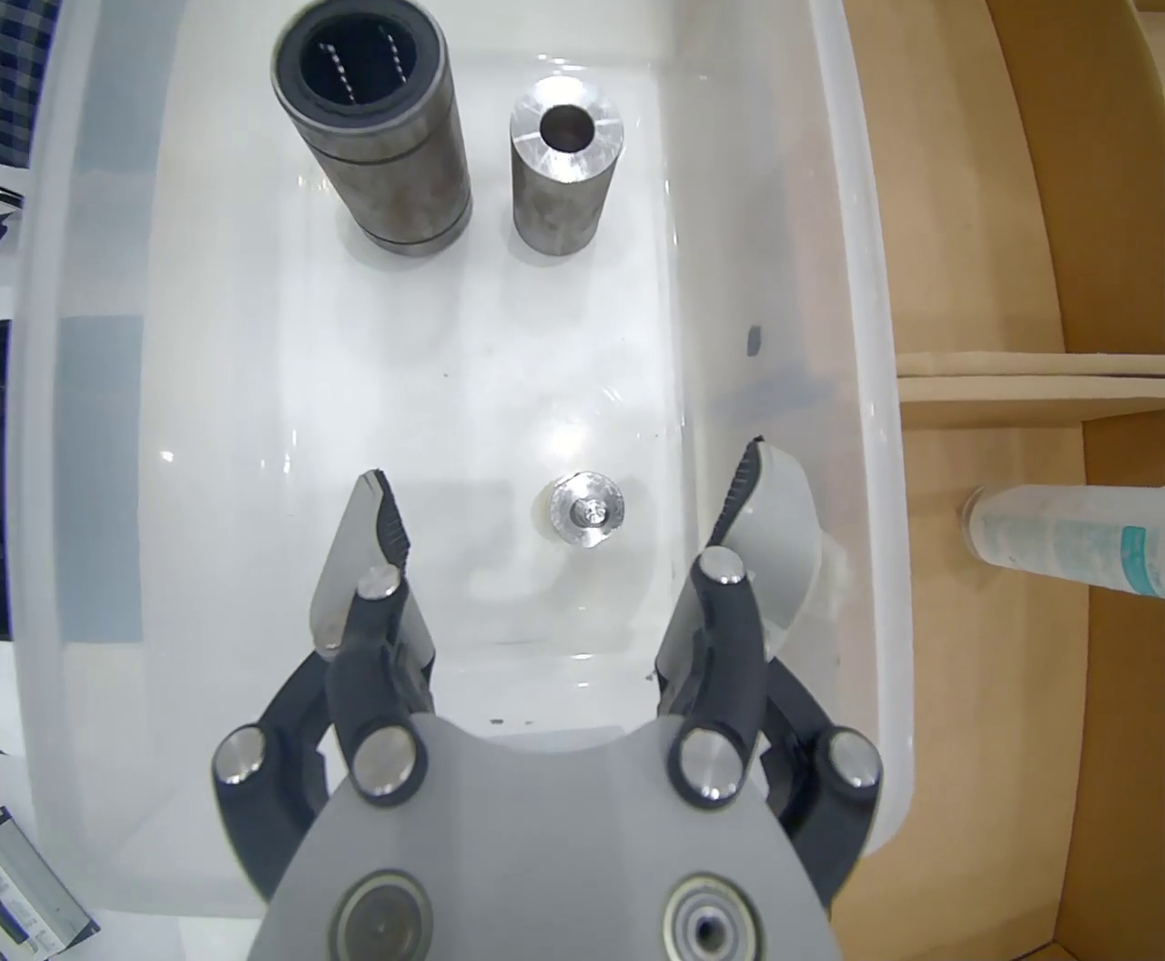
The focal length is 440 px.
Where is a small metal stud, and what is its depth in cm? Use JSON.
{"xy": [586, 510], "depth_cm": 13.8}
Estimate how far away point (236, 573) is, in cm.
17.6
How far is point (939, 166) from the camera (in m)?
0.207
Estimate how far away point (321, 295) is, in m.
0.182
